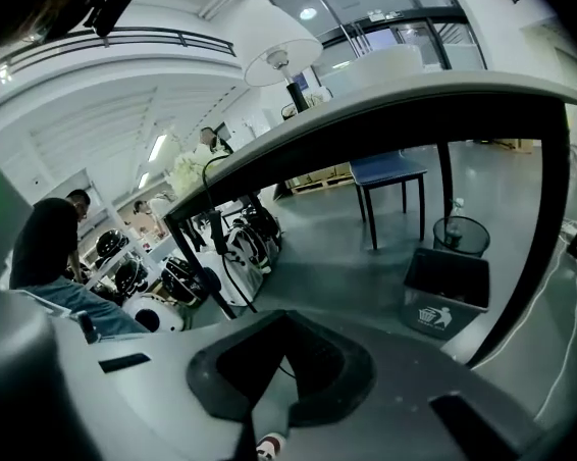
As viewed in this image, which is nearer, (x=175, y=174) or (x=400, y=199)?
(x=175, y=174)

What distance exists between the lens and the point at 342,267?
2.905 ft

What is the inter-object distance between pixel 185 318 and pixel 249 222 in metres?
1.009

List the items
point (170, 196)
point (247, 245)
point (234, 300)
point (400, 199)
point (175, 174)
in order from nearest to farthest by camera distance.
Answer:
point (175, 174), point (234, 300), point (247, 245), point (400, 199), point (170, 196)

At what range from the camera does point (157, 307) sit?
0.864m

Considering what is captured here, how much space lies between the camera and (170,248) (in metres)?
1.998

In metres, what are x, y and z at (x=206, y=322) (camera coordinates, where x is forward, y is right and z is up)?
(0.949, -0.605, -0.677)

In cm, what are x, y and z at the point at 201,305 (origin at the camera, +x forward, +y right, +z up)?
(112.9, -74.4, -63.6)

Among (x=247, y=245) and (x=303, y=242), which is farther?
(x=303, y=242)

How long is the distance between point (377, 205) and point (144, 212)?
11.015ft

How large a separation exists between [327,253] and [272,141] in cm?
97.8

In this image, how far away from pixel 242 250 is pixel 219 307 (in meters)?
0.513

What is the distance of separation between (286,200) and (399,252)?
72.34 inches

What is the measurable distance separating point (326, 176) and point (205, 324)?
85.79 inches

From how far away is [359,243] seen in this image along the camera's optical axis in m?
0.991

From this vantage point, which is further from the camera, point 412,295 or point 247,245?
point 247,245

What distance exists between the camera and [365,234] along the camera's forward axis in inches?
40.93

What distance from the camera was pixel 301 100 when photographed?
328 mm

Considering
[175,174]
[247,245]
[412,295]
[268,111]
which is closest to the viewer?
[175,174]

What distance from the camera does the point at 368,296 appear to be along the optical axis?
665 millimetres

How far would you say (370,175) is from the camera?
0.790 metres

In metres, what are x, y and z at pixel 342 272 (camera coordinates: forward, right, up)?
(0.856, 0.313, -0.245)

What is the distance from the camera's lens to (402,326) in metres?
0.478
